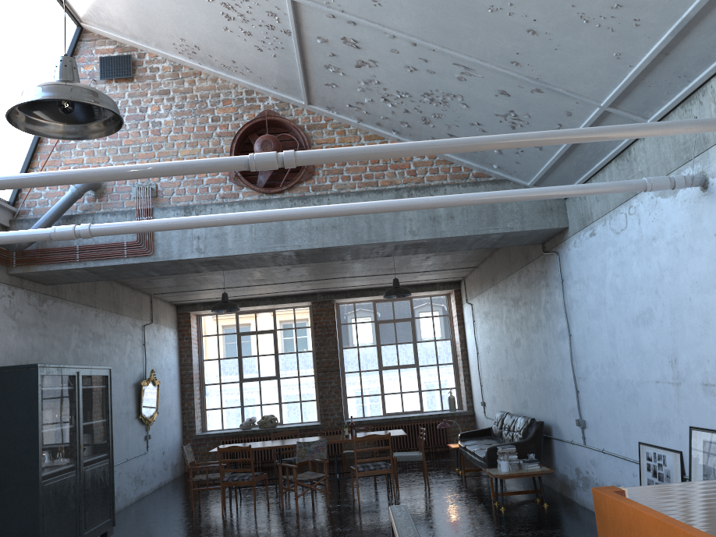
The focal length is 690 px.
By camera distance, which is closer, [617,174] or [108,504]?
[617,174]

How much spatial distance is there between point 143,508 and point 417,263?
652 centimetres

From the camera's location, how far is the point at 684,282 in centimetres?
571

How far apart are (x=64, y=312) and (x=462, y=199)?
696 cm

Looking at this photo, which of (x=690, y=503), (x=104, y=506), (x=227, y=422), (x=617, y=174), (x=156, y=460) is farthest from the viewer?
(x=227, y=422)

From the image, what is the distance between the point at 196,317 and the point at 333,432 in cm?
444

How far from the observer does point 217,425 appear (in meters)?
16.9

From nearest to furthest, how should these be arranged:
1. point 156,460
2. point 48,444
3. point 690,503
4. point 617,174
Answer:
point 690,503 → point 617,174 → point 48,444 → point 156,460

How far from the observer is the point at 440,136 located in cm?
806

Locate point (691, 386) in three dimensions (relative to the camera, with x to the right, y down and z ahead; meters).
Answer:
(2.75, 0.98, 5.76)

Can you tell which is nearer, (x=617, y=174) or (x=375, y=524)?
(x=617, y=174)

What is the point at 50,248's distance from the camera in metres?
8.30

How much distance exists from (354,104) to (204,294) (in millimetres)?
8147

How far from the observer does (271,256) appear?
8.68 meters

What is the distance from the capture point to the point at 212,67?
859cm

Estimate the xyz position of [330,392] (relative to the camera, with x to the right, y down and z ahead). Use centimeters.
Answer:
(-65, 292, 1632)

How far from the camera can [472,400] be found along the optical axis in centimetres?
1632

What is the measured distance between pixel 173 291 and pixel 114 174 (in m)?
10.8

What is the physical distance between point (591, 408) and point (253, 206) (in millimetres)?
4703

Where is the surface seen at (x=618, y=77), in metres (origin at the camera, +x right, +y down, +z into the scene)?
(2.07, -1.52, 5.49)

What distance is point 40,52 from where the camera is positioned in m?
8.16

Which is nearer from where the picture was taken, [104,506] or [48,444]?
[48,444]

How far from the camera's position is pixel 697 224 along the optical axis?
5416 millimetres
